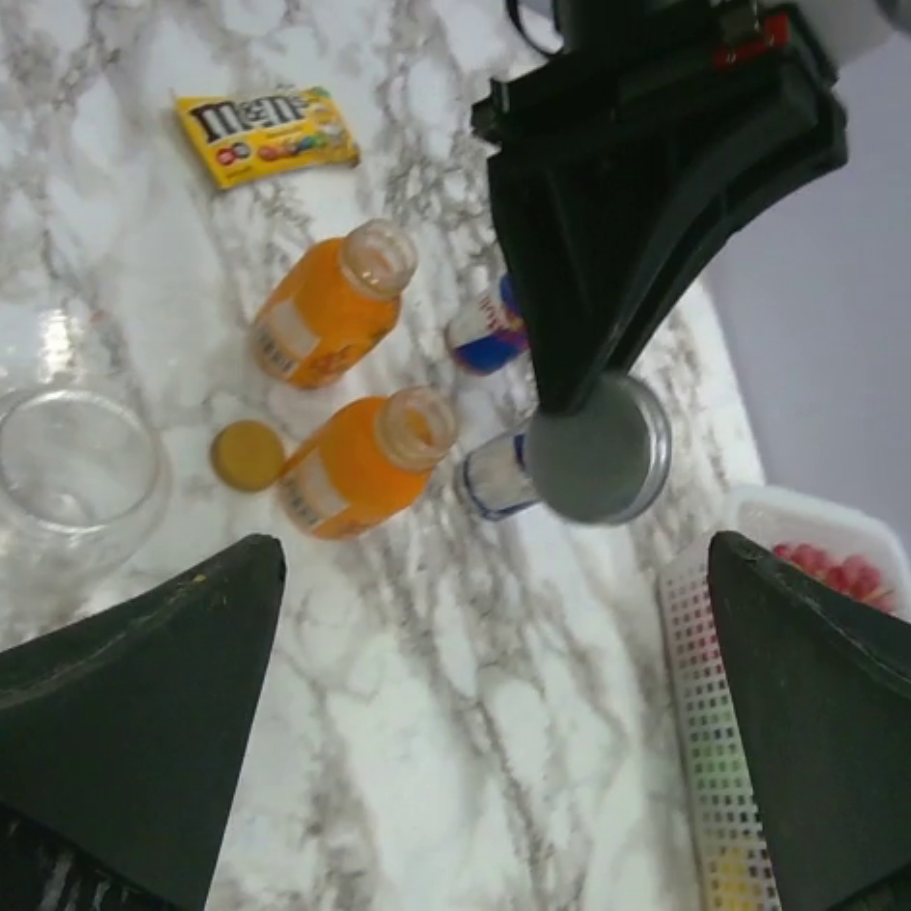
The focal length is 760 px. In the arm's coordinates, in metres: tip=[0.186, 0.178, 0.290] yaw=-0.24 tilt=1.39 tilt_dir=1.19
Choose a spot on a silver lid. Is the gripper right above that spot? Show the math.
Silver lid: pixel (601, 458)
Spot straight below the gripper: (133, 716)
Gap right in the image ≈ 0.077 m
Gap up in the image ≈ 0.061 m
Image right, in the arm's axes = (cos(yaw), sin(yaw)) = (cos(-0.24), sin(-0.24)) = (0.971, -0.238)
Image up, in the arm's axes = (-sin(yaw), cos(yaw)) = (0.238, 0.971)
Move = gap right · image right + gap up · image up = 0.077 · (0.971, -0.238) + 0.061 · (0.238, 0.971) = (0.089, 0.041) m
Goal = tip + move = (0.186, 0.178) + (0.089, 0.041) = (0.275, 0.219) m
Distance to move = √(0.089² + 0.041²) = 0.098 m
Lined up (within 0.02 m)? 0.098 ≥ 0.02, so no
